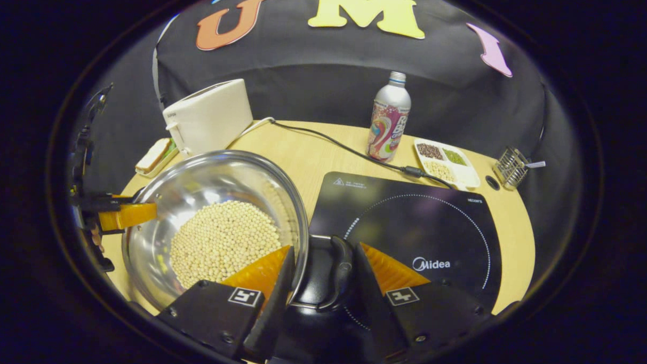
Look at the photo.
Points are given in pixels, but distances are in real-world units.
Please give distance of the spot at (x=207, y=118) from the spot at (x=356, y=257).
36.8cm.
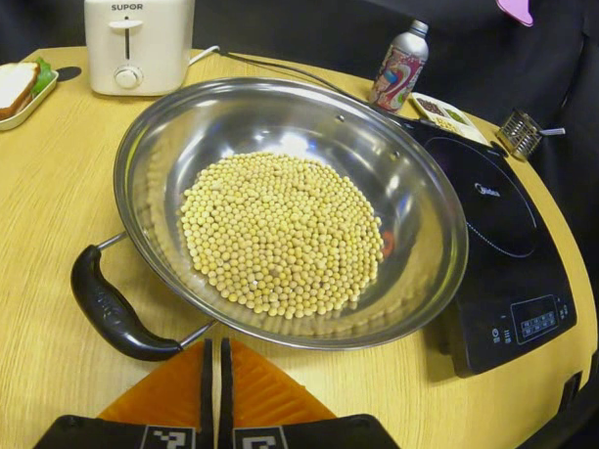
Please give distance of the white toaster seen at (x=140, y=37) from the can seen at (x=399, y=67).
36.1cm.
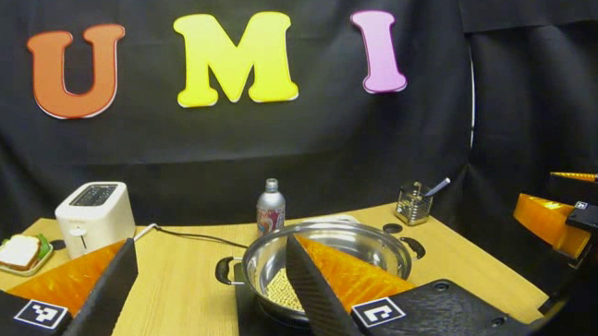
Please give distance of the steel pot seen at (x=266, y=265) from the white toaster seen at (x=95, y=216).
33.9cm.
